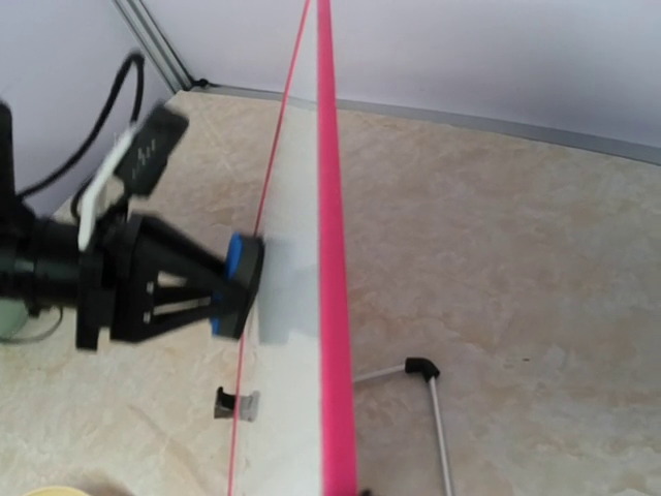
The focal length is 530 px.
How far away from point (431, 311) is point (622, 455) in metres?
0.172

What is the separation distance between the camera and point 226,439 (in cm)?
39.1

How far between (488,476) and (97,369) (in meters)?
0.382

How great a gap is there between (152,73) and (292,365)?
2.773 ft

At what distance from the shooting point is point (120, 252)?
0.964ft

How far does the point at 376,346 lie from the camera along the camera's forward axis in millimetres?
398

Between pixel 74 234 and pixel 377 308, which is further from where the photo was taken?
pixel 377 308

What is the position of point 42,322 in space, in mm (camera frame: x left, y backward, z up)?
(339, -583, -90)

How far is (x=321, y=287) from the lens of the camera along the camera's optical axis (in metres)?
0.116

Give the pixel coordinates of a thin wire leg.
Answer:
[418, 368]

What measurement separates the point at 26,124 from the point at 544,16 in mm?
719

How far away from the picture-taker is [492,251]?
1.356ft

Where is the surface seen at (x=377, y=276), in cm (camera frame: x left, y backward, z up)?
(-4.4, -44.1, -2.4)

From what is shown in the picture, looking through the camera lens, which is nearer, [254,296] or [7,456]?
[254,296]

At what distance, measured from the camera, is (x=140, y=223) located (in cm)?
33.2

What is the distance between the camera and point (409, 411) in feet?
1.159

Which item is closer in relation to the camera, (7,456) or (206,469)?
(206,469)

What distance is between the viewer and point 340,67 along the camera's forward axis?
62.9 centimetres
